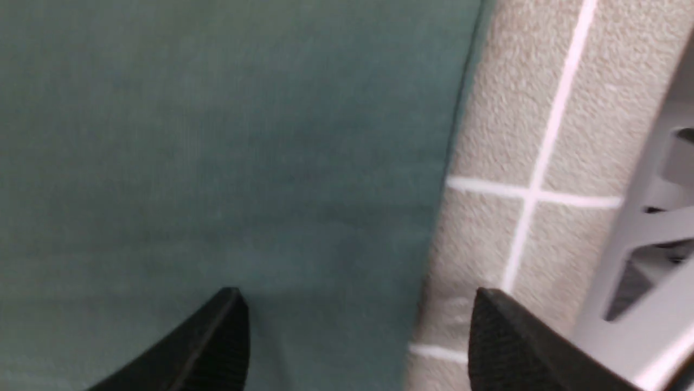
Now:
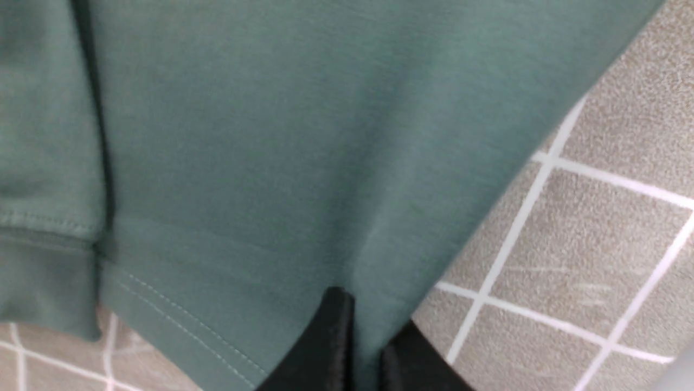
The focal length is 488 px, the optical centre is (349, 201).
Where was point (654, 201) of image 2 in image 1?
[480, 196]
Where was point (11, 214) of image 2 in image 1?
out of view
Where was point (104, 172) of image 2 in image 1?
out of view
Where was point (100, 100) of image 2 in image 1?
out of view
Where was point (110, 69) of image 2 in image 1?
out of view
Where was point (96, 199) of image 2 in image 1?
out of view
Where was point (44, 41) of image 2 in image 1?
out of view
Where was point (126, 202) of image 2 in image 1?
out of view
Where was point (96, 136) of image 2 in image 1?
out of view
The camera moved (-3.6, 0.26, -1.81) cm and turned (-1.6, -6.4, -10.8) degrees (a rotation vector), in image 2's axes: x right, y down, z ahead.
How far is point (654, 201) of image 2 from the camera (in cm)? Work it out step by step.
Match in image 1: (480, 196)
Lens distortion: small
Without the rotation = (480, 196) rotated by (1.6, 6.4, 10.8) degrees = (540, 213)
Parallax in x = 540 - 654 = -114 px
Pixels from centre = 540 - 349 = 191 px
Depth = (focal length × move right - pixels from centre × move ahead) / parallax = (488 × (-3.6) - 191 × (-1.81)) / (-114) = (-1756.8 - (-345.71)) / (-114) = -1411.09 / (-114) = 12.4 cm
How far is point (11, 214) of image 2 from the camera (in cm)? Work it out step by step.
Match in image 1: out of view, so can't triangulate
Depth by eye ≈ 15.4 cm
